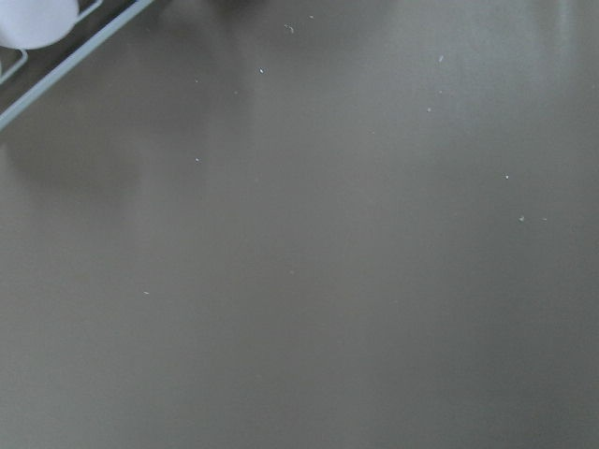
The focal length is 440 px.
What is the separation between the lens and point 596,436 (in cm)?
47.0

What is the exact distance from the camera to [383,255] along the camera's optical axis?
1.454 ft

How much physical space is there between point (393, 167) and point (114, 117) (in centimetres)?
27.8

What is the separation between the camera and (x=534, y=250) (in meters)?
0.473

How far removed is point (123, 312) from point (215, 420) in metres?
0.131

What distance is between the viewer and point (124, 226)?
15.90 inches

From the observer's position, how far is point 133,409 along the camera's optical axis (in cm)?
39.4

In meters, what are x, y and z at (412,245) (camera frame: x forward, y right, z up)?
(0.449, 0.116, -0.019)

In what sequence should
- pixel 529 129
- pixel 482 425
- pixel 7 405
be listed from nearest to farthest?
pixel 7 405 < pixel 482 425 < pixel 529 129

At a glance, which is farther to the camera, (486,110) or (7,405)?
(486,110)

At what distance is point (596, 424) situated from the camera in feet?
1.545

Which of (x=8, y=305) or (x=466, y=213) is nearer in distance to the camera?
(x=8, y=305)

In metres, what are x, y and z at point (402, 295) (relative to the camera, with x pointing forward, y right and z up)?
(0.443, 0.105, -0.069)

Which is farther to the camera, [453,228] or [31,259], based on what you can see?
[453,228]

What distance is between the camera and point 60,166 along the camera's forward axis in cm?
39.8

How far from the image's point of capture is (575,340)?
1.555ft

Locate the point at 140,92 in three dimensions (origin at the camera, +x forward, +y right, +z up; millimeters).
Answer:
(414, -151, 129)

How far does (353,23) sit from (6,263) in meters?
0.407

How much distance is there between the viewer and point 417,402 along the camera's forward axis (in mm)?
438

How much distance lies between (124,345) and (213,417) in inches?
4.15

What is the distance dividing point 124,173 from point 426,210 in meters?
0.302

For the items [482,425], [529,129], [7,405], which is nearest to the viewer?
[7,405]

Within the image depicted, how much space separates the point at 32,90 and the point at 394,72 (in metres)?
0.353
